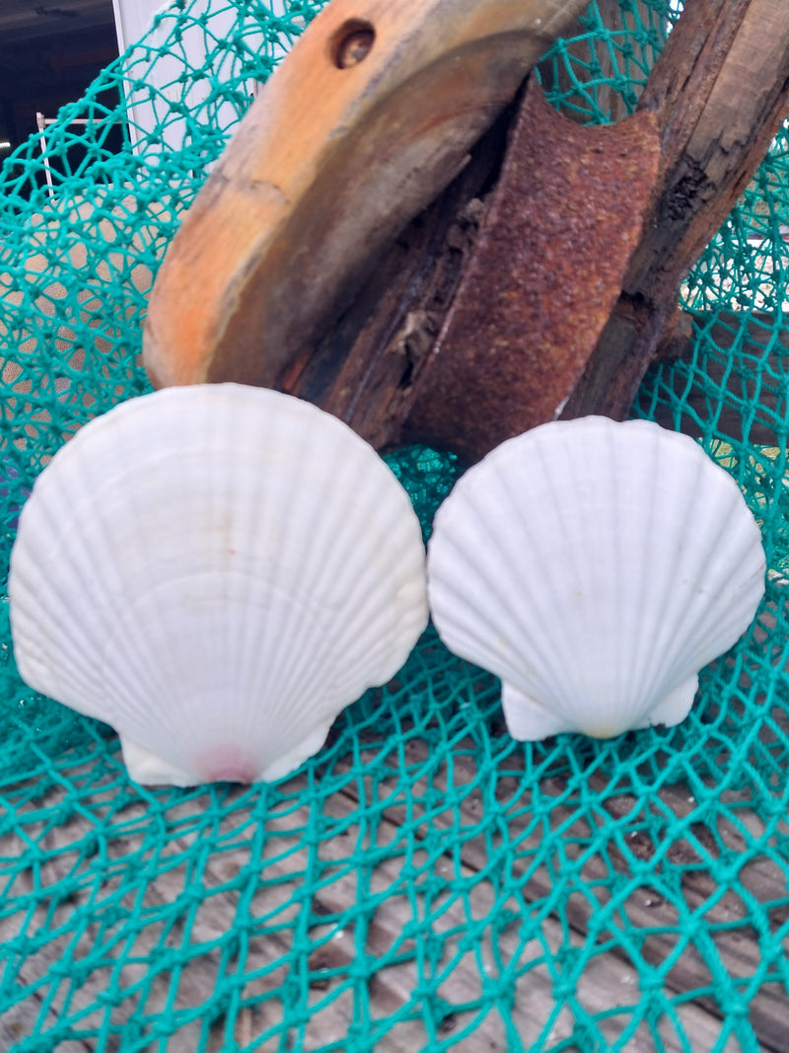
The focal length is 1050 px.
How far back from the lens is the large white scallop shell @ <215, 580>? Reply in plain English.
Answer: From the lens, the large white scallop shell @ <215, 580> is about 31.0 centimeters away.
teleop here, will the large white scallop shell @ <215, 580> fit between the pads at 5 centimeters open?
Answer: No
